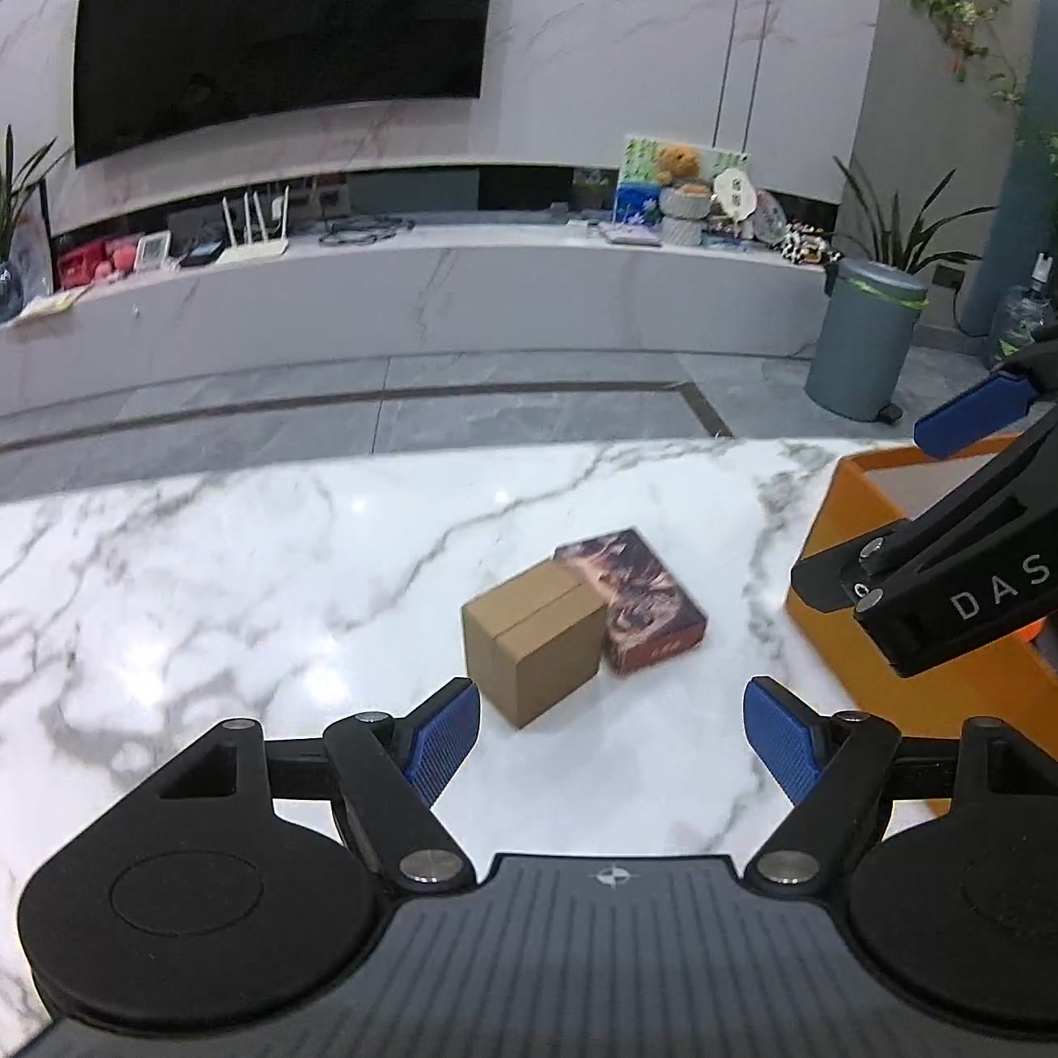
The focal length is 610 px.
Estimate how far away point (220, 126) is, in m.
1.107
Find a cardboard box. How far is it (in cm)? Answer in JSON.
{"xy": [530, 643], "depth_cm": 27.0}
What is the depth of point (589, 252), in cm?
144.7
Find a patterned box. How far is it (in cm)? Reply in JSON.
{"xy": [634, 597], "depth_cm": 34.6}
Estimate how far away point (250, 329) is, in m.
1.315
